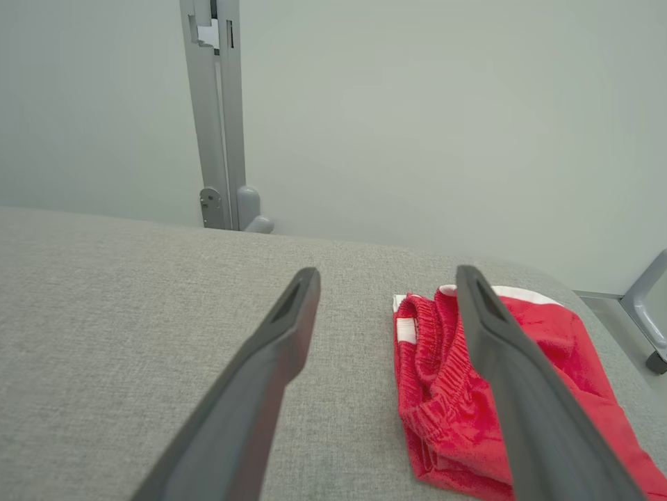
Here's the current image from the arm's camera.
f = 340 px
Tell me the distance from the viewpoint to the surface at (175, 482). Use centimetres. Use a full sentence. The range from the camera to the surface at (175, 482) is 5.5cm.
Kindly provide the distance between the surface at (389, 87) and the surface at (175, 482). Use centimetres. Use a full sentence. Taking depth into account, the surface at (389, 87) and the surface at (175, 482) are 57.7cm apart.
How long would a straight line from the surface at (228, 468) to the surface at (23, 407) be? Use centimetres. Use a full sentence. The vector from the surface at (228, 468) to the surface at (23, 407) has a length of 20.4cm.
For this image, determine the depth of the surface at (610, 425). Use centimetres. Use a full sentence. The z-distance from the camera to the surface at (610, 425) is 18.7cm.
